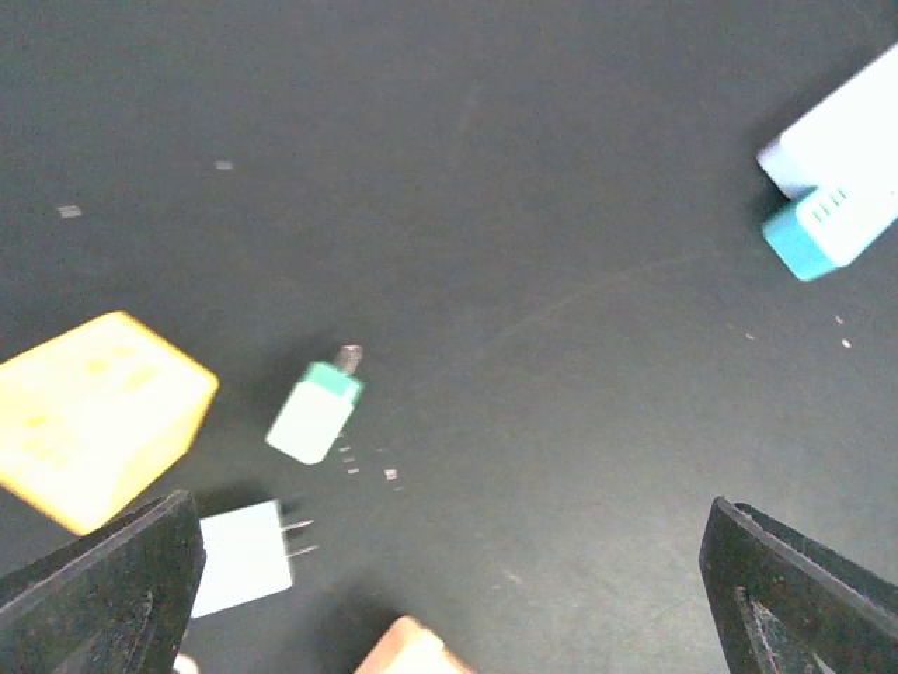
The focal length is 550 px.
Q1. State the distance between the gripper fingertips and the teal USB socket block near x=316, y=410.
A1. 0.181 m.

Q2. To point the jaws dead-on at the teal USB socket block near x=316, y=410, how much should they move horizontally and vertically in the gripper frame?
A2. 0.067 m left / 0.073 m down.

